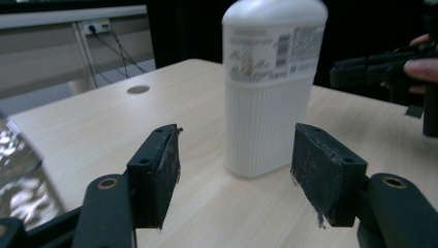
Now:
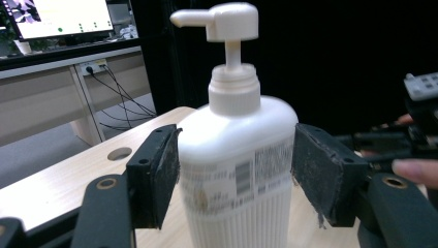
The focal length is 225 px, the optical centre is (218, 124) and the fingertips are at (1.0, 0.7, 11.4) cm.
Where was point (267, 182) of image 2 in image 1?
[298, 62]
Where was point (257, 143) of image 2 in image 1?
[297, 19]
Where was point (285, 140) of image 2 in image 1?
[317, 25]
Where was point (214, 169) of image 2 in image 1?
[264, 34]
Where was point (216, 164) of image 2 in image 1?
[266, 29]
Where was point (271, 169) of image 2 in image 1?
[302, 51]
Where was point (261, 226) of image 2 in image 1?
[289, 106]
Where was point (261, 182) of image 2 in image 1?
[294, 61]
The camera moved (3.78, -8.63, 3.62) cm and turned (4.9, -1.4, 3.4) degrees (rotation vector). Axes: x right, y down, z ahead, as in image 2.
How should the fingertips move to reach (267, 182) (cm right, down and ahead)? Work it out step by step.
Match in image 1: (298, 62)
Lens distortion: small
Without the rotation = (298, 62) rotated by (-4.9, 1.4, -3.4) degrees = (299, 77)
Parallax in y = 77 - 182 = -105 px
Pixels from centre = 77 - 124 = -47 px
Depth = (focal length * move down - pixels from centre * move ahead) / parallax = (225 * (-8.63) - (-47) * 3.62) / (-105) = (-1941.75 - (-170.14)) / (-105) = -1771.61 / (-105) = 16.9 cm
Right of the camera = (x - centre x) * depth / focal length = (267 - 218) * 16.9 / 225 = 3.7 cm
Down from the camera = (y - centre y) * depth / focal length = (182 - 124) * 16.9 / 225 = 4.4 cm
Offset = (right, down, depth) - fingertips = (3.7, 4.4, 16.9) - (1.0, 0.7, 11.4) = (2.7, 3.7, 5.5) cm
Between the fingers? no
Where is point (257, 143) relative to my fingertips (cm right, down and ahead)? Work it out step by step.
Match in image 1: (297, 19)
Lens distortion: small
Without the rotation = (297, 19) rotated by (-4.9, 1.4, -3.4) degrees = (295, 36)
Parallax in y = 36 - 143 = -107 px
Pixels from centre = 36 - 124 = -88 px
Depth = (focal length * move down - pixels from centre * move ahead) / parallax = (225 * (-8.63) - (-88) * 3.62) / (-107) = (-1941.75 - (-318.56)) / (-107) = -1623.19 / (-107) = 15.2 cm
Right of the camera = (x - centre x) * depth / focal length = (257 - 218) * 15.2 / 225 = 2.6 cm
Down from the camera = (y - centre y) * depth / focal length = (143 - 124) * 15.2 / 225 = 1.3 cm
Offset = (right, down, depth) - fingertips = (2.6, 1.3, 15.2) - (1.0, 0.7, 11.4) = (1.6, 0.6, 3.8) cm
Between the fingers? no
